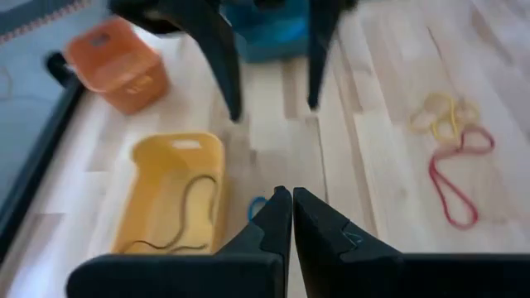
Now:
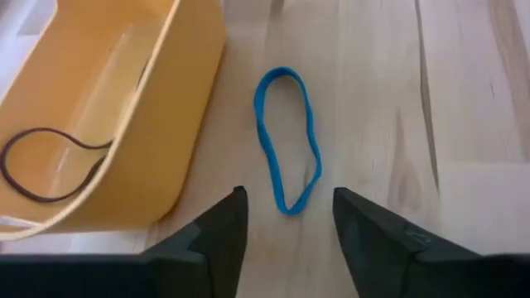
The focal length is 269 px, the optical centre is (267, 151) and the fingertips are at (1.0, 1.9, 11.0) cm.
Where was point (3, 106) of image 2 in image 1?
[120, 233]
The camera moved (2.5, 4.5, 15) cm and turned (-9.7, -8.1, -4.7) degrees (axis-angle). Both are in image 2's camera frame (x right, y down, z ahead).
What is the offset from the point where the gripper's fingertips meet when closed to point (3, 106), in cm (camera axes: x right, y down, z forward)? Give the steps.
Same point in image 1: (120, 233)
Lens distortion: small
With the camera's turn undone = (120, 233) rotated by (9.7, 8.1, 4.7) degrees = (166, 172)
Parallax in x = 166 - 3 = 163 px
Pixels from centre = 166 - 267 = -101 px
Depth = (focal length · move right - pixels from centre · move ahead) / parallax = (269 · 2.5 - (-101) · 15) / 163 = (672.5 - (-1515)) / 163 = 2187.5 / 163 = 13.4 cm
Right of the camera ≈ -13.3 cm
Down from the camera ≈ -2.3 cm
Offset = (right, down, depth) - fingertips = (-13.3, -2.3, 13.4) - (1.0, 1.9, 11.0) = (-14.3, -4.2, 2.4) cm
Would the fingertips close on that exact spot? no
